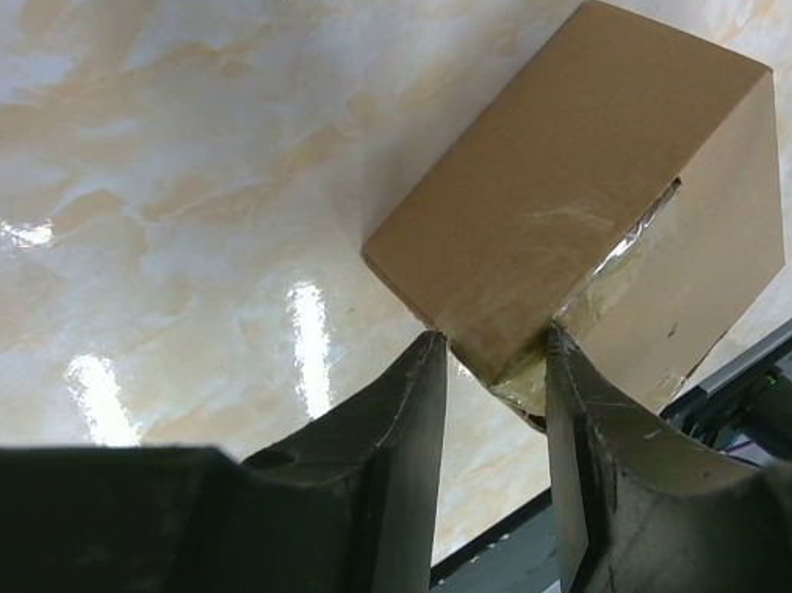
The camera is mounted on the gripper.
The real-world width of the box at pixel (603, 204) is close to 10.0 cm.
